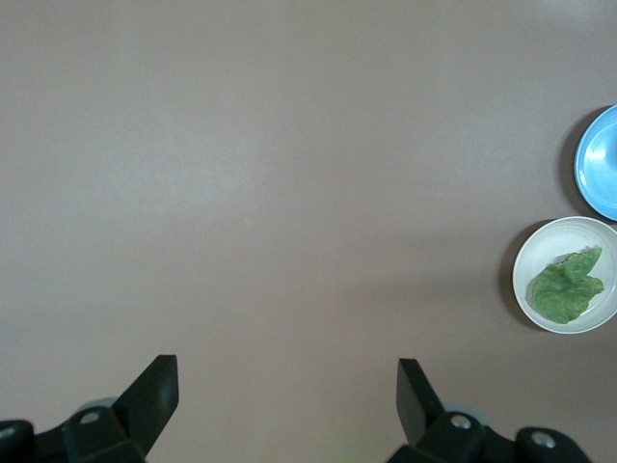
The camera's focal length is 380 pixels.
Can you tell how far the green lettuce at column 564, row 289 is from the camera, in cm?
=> 63.0 cm.
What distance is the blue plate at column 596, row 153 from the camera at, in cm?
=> Maybe 61.2 cm.
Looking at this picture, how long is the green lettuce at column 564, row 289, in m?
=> It's about 0.138 m long.
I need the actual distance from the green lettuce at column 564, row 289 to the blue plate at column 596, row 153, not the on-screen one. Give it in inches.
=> roughly 9.1 in
